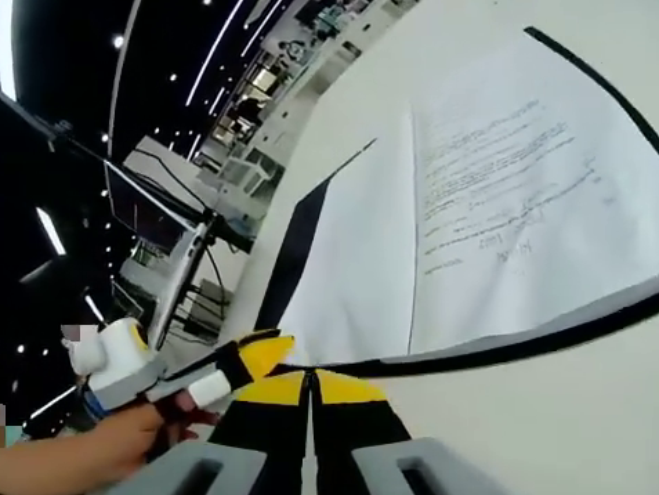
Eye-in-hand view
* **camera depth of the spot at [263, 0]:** 4.36 metres.
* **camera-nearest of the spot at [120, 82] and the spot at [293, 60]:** The spot at [120, 82].
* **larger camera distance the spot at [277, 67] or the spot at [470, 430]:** The spot at [277, 67].
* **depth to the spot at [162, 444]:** 0.18 metres.
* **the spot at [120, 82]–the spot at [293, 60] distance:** 3.54 metres.
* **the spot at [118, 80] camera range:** 2.27 metres.
